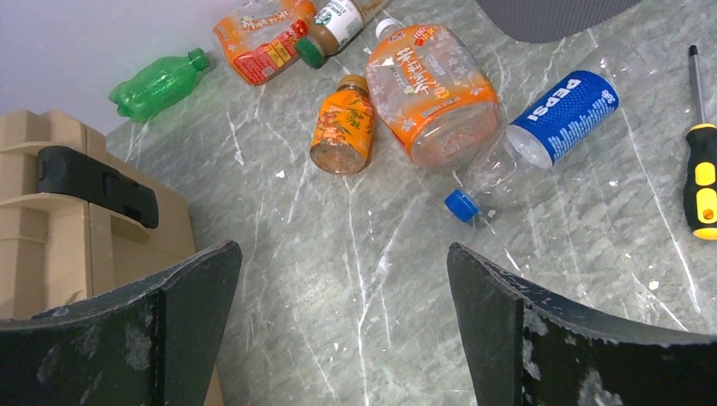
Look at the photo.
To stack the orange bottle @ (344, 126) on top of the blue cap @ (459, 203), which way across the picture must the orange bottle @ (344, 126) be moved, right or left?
right

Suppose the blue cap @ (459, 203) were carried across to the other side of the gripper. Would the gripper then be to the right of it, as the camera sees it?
yes

